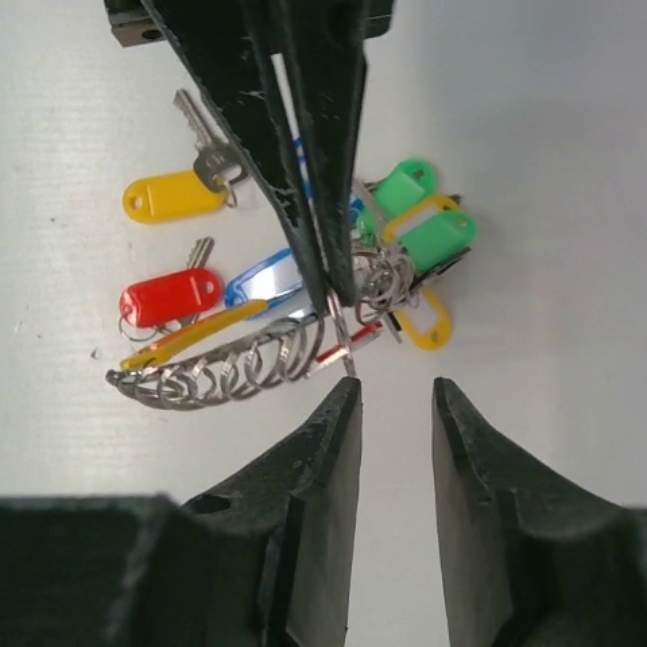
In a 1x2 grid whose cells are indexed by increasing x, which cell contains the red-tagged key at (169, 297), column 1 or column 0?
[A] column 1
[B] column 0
B

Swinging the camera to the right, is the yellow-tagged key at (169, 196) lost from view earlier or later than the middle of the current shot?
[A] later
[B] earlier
B

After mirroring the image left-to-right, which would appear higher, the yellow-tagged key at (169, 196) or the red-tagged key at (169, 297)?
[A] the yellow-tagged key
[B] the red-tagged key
A

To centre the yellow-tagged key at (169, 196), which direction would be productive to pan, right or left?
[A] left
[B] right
A

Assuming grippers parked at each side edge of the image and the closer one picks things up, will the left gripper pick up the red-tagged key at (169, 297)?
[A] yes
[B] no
A

